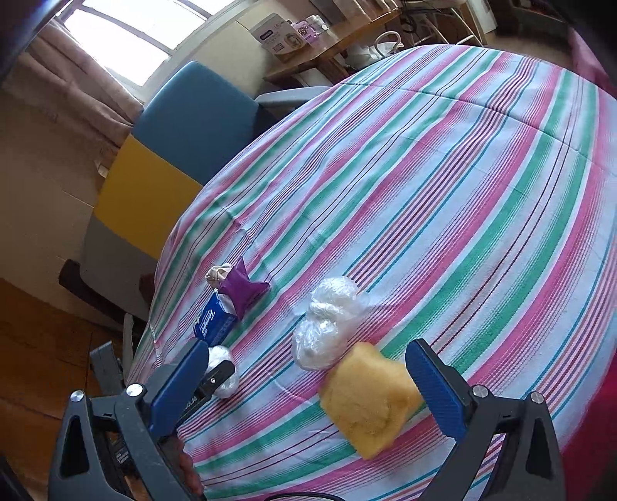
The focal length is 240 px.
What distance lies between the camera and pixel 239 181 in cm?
38.7

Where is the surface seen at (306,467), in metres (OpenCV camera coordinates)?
(0.000, 0.175, 0.155)

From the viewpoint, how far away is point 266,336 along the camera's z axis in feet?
0.818

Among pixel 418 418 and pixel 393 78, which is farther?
pixel 393 78

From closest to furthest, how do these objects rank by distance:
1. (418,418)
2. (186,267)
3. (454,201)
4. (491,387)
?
1. (491,387)
2. (418,418)
3. (454,201)
4. (186,267)

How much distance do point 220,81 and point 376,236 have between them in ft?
2.859

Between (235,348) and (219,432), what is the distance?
119 millimetres

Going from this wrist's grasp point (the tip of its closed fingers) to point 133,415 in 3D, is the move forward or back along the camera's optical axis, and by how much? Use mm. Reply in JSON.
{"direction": "back", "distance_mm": 81}

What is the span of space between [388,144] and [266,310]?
0.789 feet

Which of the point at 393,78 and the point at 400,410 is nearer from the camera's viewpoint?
the point at 400,410

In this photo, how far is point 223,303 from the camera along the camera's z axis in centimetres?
28.6

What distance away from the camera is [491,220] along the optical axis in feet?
0.462

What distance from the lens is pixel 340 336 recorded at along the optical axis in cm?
16.0

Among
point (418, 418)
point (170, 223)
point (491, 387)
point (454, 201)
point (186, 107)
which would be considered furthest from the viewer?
point (170, 223)

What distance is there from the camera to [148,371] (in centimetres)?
44.1

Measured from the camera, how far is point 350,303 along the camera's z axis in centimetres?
16.4

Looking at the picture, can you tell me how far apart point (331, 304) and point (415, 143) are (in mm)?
197

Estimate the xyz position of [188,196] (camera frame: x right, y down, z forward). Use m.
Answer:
(-0.450, -0.278, 0.795)

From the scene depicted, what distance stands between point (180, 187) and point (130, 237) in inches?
12.39

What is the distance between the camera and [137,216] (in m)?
0.757

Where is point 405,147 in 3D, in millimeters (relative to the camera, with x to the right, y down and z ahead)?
(109, -134, 220)

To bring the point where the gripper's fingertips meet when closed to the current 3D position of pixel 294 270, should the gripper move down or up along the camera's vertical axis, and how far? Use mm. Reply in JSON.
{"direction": "up", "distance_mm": 35}

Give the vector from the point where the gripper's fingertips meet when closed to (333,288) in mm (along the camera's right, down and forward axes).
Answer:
(18, -23, 41)

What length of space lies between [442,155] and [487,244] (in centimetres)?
10.7

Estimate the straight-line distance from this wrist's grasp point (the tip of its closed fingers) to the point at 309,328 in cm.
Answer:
4.3

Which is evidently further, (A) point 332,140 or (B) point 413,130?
(A) point 332,140

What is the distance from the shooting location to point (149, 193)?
2.412ft
